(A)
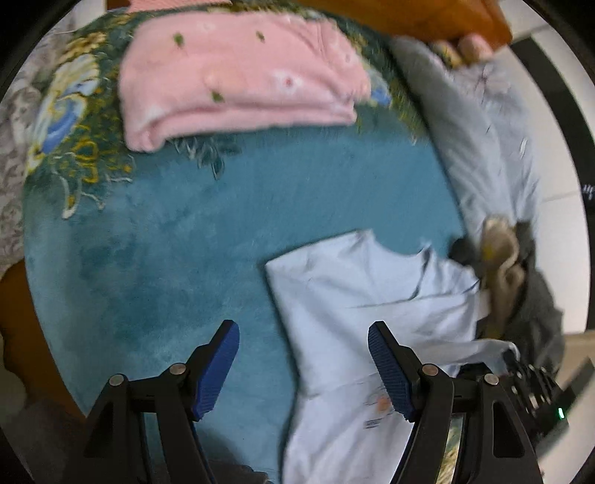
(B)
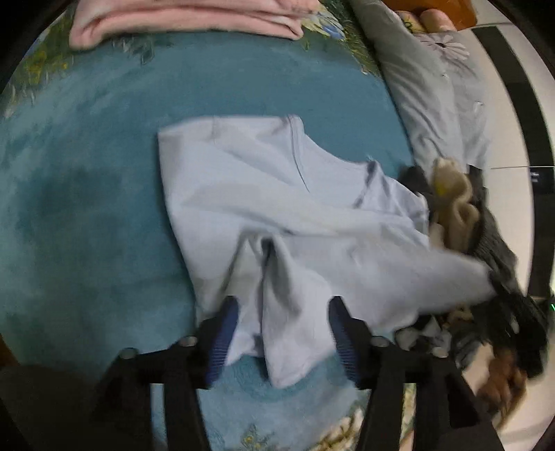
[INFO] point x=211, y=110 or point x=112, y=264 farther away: point x=211, y=110
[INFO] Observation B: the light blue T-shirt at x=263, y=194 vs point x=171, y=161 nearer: point x=171, y=161
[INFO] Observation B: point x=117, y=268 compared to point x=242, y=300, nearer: point x=117, y=268
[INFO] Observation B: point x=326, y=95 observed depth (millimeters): 245
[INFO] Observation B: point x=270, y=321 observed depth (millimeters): 183
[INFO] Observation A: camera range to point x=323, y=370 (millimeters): 227
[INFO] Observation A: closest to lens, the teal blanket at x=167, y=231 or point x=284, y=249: teal blanket at x=167, y=231
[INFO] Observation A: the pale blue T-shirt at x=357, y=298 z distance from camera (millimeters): 260
